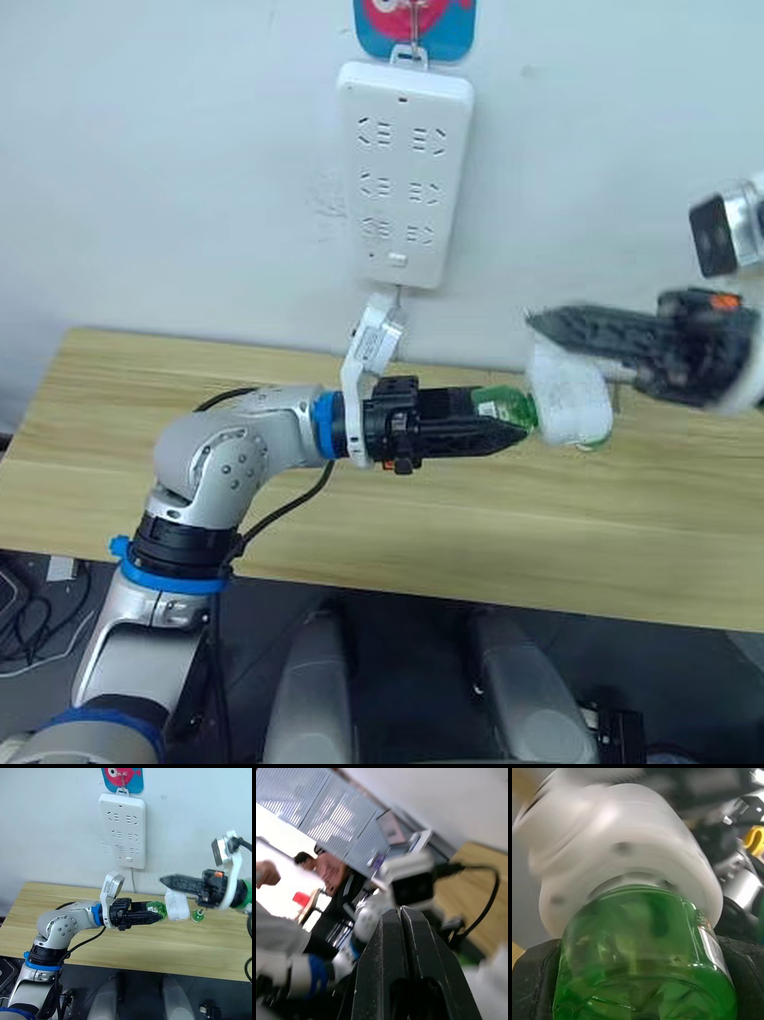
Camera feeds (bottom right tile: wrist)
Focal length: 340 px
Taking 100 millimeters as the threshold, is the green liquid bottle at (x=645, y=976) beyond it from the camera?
Nope.
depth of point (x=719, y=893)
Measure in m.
0.109 meters.
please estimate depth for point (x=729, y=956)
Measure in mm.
82 millimeters.
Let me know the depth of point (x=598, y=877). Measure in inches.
3.8 inches.
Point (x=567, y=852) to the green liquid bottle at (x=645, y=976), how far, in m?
0.046 meters.
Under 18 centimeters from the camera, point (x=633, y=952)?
Yep.
